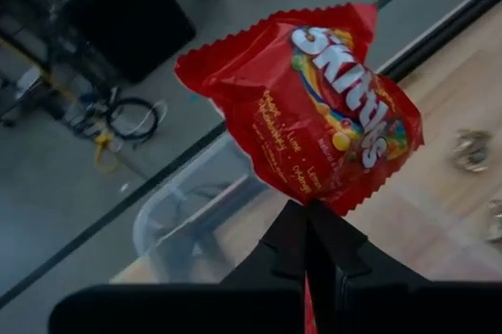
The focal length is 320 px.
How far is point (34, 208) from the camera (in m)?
2.057
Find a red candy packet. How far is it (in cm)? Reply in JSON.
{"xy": [316, 107], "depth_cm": 9.6}
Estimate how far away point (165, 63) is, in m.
2.345
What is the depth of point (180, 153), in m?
1.804
